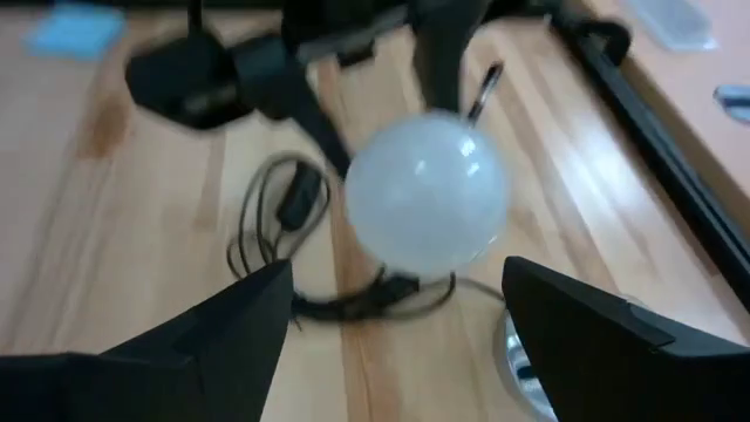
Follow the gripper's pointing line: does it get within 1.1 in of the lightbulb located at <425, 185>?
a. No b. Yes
b. Yes
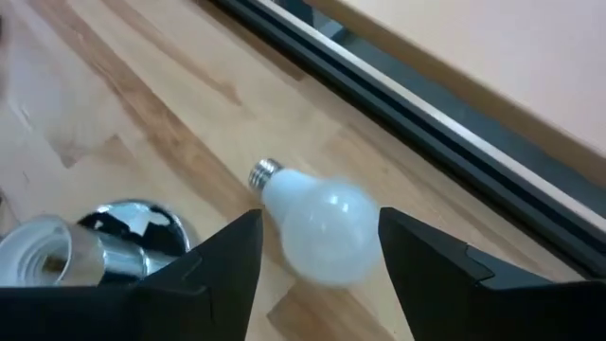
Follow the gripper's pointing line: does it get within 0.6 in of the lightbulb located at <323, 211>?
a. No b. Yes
a. No
